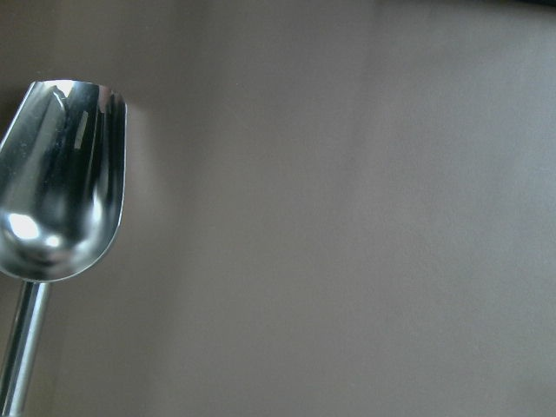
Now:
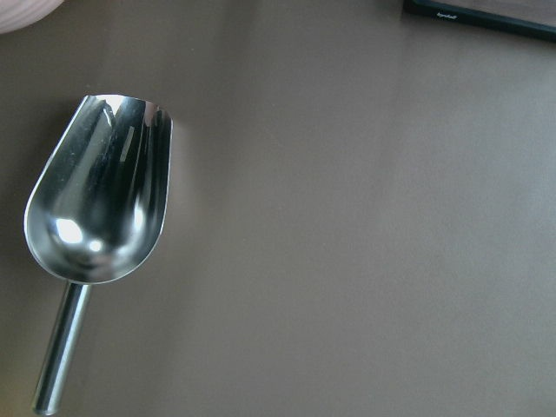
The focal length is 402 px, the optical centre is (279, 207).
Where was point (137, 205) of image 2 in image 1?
[96, 197]
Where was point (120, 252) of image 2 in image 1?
[80, 246]
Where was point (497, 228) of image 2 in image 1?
[479, 205]
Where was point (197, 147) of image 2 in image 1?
[158, 132]
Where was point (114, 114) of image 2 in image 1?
[67, 100]
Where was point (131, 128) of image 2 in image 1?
[85, 113]
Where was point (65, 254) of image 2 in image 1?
[20, 252]
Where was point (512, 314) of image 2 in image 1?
[498, 294]
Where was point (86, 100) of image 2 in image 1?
[33, 86]
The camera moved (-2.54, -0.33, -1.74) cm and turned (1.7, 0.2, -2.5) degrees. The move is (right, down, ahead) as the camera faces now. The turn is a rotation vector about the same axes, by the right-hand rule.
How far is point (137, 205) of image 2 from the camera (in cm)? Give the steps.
Match in image 1: (96, 197)
Lens distortion: small
With the camera's turn undone = (96, 197) rotated by (-1.7, -0.2, 2.5) degrees = (95, 201)
Disparity in x = 95 − 137 = -42 px
Pixels from centre = 95 − 279 = -184 px
Depth = (focal length × move right − pixels from centre × move ahead) / disparity = (402 × (-2.54) − (-184) × (-1.74)) / (-42) = (-1021.08 − 320.16) / (-42) = -1341.24 / (-42) = 31.9 cm
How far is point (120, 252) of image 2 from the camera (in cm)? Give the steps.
Match in image 1: (80, 246)
Lens distortion: small
With the camera's turn undone = (80, 246) rotated by (-1.7, -0.2, 2.5) degrees = (76, 249)
Disparity in x = 76 − 120 = -44 px
Pixels from centre = 76 − 279 = -203 px
Depth = (focal length × move right − pixels from centre × move ahead) / disparity = (402 × (-2.54) − (-203) × (-1.74)) / (-44) = (-1021.08 − 353.22) / (-44) = -1374.3 / (-44) = 31.2 cm
